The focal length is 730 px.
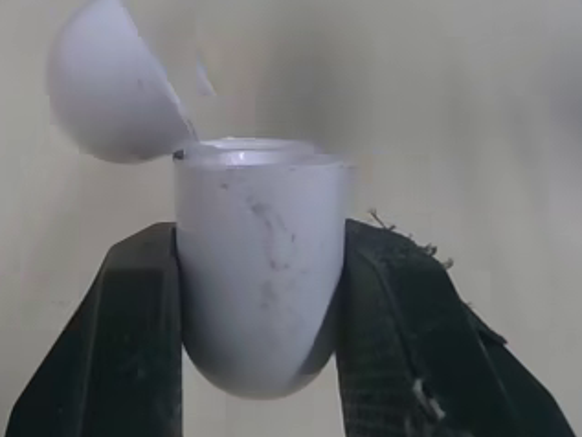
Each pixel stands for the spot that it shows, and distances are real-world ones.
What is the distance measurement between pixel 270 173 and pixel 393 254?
1.6cm

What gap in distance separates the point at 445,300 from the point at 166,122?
3.8cm

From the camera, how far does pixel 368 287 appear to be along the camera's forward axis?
77 mm

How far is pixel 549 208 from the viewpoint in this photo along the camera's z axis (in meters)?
0.326

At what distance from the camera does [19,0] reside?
1.128ft

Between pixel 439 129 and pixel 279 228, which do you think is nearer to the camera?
pixel 279 228

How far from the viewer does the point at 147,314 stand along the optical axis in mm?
70

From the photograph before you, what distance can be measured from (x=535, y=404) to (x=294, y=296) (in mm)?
26

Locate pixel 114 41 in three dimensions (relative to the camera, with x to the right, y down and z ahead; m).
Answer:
(-0.021, -0.021, 0.080)

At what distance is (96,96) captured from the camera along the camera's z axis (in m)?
0.082

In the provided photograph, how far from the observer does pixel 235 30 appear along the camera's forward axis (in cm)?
37.2

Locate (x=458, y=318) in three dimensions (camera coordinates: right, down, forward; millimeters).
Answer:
(16, 10, 71)

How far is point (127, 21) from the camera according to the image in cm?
8.2

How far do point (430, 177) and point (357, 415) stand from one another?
0.823 feet

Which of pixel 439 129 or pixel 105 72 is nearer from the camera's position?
pixel 105 72

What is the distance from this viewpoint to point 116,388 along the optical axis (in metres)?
0.064

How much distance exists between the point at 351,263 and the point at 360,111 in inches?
10.68

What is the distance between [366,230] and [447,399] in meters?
0.025

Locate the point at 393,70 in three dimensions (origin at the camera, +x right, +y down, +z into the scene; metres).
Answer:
(0.052, -0.077, 0.380)

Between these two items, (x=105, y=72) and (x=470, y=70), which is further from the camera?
(x=470, y=70)

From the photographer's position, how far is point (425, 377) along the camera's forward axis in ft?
0.217
